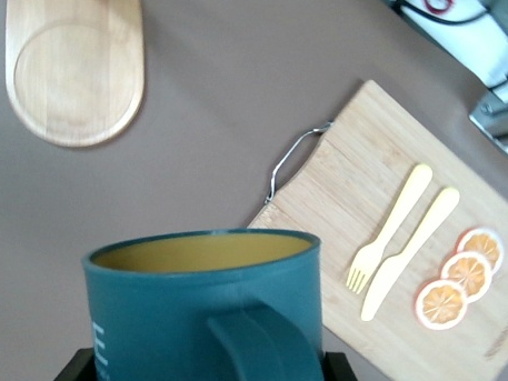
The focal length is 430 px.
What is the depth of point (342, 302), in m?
0.464
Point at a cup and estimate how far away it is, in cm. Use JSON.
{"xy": [207, 318], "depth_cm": 10.2}
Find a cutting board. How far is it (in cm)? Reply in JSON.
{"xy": [338, 199], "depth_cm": 46.1}
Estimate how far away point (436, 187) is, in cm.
47.1
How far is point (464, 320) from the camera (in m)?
0.479
